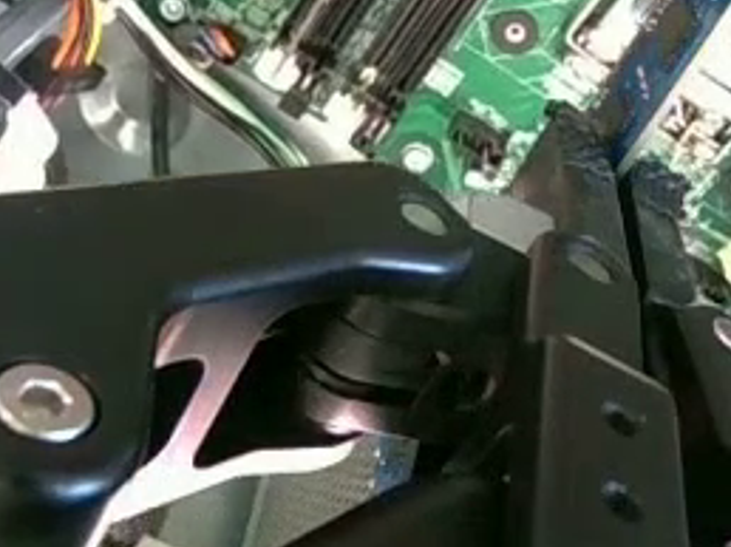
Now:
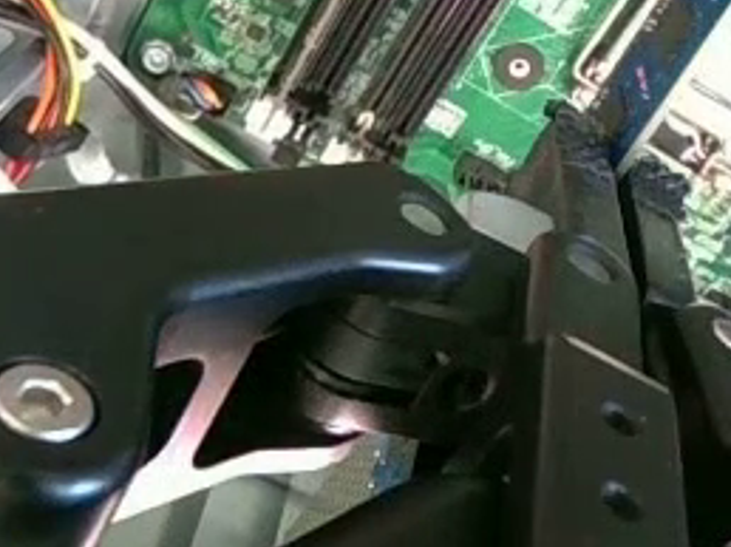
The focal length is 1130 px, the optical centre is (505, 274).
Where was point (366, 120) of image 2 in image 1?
[369, 75]
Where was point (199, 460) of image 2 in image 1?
on the gripper
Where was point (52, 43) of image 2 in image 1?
out of view
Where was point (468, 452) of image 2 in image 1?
on the gripper
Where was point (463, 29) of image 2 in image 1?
out of view
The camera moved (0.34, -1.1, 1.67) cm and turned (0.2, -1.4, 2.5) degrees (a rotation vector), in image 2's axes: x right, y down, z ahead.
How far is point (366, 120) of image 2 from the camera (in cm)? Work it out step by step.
In image 1: (369, 75)
Lens distortion: small
Corrected for the turn = (369, 75) rotated by (-0.2, 1.4, -2.5) degrees = (389, 85)
Parallax in y = 85 - 120 = -35 px
Pixels from centre = 85 - 274 = -189 px
Depth = (focal length * move down - pixels from centre * move ahead) / parallax = (1130 * (-1.1) - (-189) * 1.67) / (-35) = (-1243 - (-315.63)) / (-35) = -927.37 / (-35) = 26.5 cm
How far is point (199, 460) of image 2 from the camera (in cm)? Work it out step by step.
In image 1: it moves with the camera, so can't triangulate
Estimated depth ~ 10.1 cm
